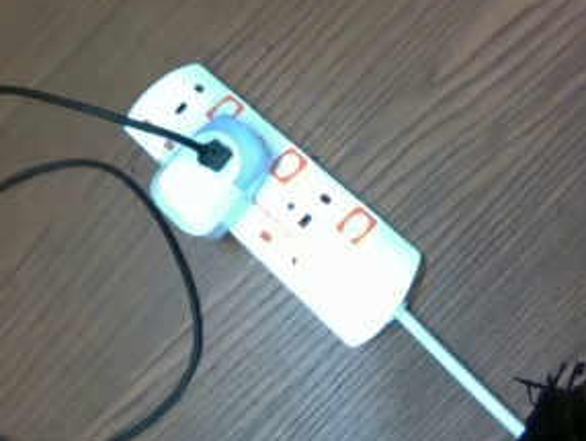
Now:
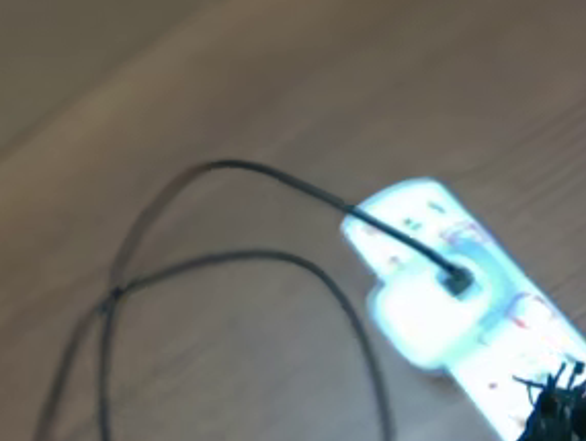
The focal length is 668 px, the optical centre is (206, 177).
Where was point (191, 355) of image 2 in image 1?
[15, 273]
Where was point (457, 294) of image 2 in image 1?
[220, 168]
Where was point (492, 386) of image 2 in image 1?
[265, 237]
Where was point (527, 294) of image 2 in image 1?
[284, 149]
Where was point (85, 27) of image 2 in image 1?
out of view
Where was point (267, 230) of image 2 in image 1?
[60, 140]
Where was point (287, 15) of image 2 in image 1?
out of view
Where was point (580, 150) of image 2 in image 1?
[318, 7]
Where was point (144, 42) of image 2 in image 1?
out of view
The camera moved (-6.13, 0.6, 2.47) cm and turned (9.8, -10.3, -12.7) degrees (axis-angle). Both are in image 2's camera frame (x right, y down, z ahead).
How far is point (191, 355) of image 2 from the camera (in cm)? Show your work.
In image 1: (15, 273)
Lens distortion: small
Corrected for the turn = (15, 273) rotated by (-9.8, 10.3, 12.7) degrees = (106, 355)
Shift in x = 106 - 191 = -85 px
Pixels from centre = 106 - 206 = -100 px
Depth = (focal length * move right - pixels from centre * move ahead) / shift = (668 * (-6.13) - (-100) * 2.47) / (-85) = (-4094.84 - (-247)) / (-85) = -3847.84 / (-85) = 45.3 cm
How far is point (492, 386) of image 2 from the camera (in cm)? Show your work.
In image 1: (265, 237)
Lens distortion: small
Corrected for the turn = (265, 237) rotated by (-9.8, 10.3, 12.7) degrees = (364, 385)
Shift in x = 364 - 492 = -128 px
Pixels from centre = 364 - 206 = 158 px
Depth = (focal length * move right - pixels from centre * move ahead) / shift = (668 * (-6.13) - 158 * 2.47) / (-128) = (-4094.84 - 390.26) / (-128) = -4485.1 / (-128) = 35.0 cm
